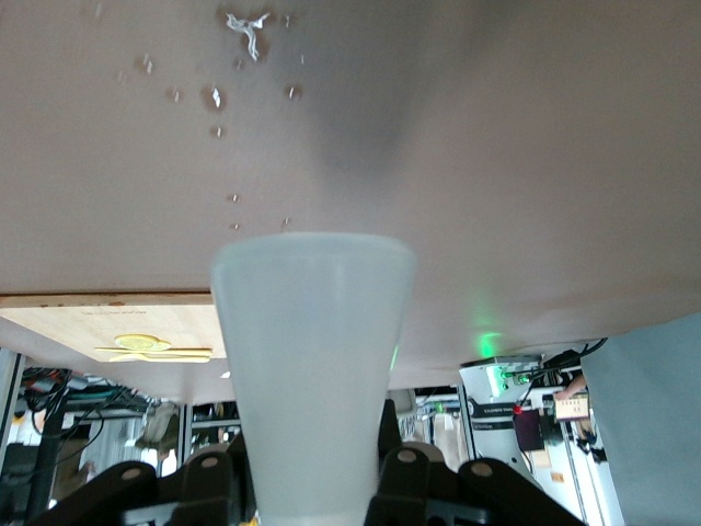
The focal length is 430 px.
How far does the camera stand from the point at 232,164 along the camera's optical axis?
276 millimetres

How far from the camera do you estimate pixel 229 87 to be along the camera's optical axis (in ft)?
0.705

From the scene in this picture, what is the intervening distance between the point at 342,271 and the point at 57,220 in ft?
1.002

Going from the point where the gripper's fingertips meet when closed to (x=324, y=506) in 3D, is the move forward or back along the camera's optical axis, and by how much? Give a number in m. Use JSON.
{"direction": "back", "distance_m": 0.043}

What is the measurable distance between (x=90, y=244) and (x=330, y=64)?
28.1cm

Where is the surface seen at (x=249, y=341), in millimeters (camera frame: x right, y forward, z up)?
(-31, 127, -23)

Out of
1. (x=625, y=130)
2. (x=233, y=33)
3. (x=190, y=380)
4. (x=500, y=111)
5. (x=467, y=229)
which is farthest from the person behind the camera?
(x=190, y=380)

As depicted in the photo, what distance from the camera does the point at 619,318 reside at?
81.4 cm

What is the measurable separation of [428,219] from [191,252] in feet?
0.721

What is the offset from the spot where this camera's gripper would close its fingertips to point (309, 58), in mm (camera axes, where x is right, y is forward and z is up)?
(-10, 39, 159)

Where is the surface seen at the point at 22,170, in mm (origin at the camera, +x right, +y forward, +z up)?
(-208, 264, 59)

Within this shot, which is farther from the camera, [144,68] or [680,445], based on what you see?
[680,445]

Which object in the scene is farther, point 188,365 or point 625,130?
point 188,365

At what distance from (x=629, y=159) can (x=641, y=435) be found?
1.831m

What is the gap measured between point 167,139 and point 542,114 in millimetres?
224

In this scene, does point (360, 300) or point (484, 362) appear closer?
point (360, 300)

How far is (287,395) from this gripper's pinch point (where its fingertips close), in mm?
49

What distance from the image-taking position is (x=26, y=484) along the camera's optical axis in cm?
102.9

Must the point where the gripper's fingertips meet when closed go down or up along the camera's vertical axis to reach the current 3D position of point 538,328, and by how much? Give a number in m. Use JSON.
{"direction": "down", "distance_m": 0.069}

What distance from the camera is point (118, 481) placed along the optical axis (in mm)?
105

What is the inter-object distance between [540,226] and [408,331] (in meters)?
0.427

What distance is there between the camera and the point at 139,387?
1.160 m

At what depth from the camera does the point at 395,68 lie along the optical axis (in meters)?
0.212

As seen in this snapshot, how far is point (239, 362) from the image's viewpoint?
0.130 m

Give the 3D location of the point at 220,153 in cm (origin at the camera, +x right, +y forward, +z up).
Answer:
(-8.3, 26.4, 6.9)

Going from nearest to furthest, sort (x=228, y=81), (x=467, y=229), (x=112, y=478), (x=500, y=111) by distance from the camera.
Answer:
(x=112, y=478) < (x=228, y=81) < (x=500, y=111) < (x=467, y=229)

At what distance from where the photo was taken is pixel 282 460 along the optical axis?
0.122 metres
